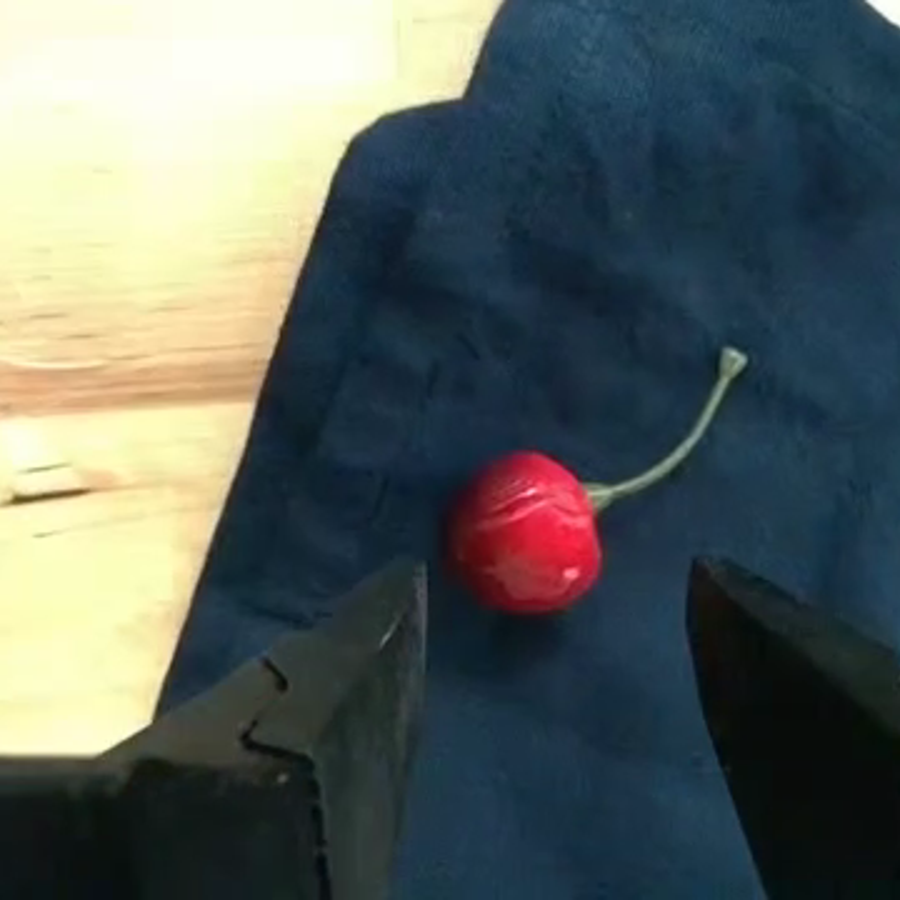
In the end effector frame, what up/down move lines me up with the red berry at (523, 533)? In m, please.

up 0.008

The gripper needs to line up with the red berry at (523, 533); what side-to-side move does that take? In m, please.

left 0.007

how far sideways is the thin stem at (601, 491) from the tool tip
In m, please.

right 0.005

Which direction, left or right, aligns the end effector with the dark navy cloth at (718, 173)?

right

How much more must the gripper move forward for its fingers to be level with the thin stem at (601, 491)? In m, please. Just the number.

0.016

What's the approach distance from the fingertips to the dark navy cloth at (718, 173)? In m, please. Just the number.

0.020

